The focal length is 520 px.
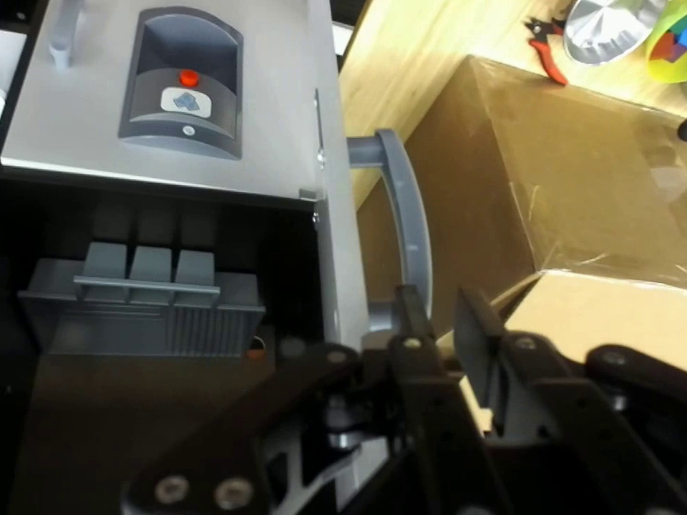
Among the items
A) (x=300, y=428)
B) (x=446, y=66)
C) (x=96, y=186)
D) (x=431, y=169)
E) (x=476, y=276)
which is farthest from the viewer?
(x=431, y=169)

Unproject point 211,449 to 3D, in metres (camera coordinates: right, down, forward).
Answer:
(-0.023, 0.033, 0.091)

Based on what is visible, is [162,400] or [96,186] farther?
[162,400]

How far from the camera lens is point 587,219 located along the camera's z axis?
0.579 m

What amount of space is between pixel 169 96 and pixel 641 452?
479mm

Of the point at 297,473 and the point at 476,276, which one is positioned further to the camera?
the point at 476,276

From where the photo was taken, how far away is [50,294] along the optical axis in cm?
51.3

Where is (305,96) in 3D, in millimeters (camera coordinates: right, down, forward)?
(-40, -174, 568)

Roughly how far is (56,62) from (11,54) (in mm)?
46

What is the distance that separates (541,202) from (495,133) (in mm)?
101

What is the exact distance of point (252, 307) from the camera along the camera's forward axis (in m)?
0.564

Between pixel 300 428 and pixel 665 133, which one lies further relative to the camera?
pixel 665 133

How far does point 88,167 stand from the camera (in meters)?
0.442

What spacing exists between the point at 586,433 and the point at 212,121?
17.87 inches

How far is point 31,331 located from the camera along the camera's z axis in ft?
1.878

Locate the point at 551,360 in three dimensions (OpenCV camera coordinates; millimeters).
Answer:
(48, 24, 121)

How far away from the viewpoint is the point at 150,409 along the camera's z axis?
63.4cm

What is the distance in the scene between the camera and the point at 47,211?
1.517 feet

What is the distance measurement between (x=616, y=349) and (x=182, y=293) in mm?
465

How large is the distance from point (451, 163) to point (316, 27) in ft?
1.528

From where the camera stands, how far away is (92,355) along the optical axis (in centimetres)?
64.0

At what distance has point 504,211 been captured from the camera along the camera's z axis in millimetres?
577

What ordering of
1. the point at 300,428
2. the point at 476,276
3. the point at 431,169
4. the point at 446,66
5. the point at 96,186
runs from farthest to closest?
the point at 431,169
the point at 446,66
the point at 476,276
the point at 96,186
the point at 300,428
